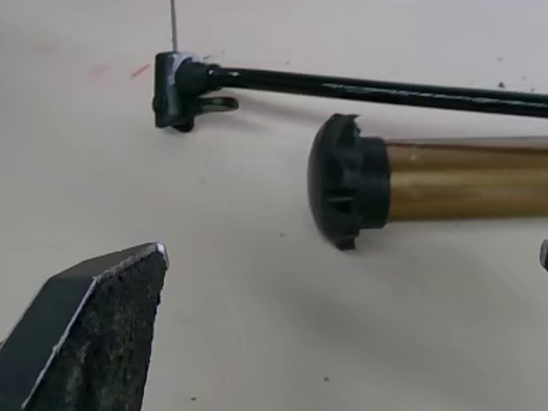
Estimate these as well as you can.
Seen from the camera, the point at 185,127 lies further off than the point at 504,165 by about 6.7 cm.
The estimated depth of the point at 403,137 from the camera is 24.3 cm.
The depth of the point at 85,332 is 6.8 cm.
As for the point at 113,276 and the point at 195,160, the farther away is the point at 195,160.
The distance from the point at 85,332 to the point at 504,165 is 15.6 cm.
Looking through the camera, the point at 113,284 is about 7.8 cm away.
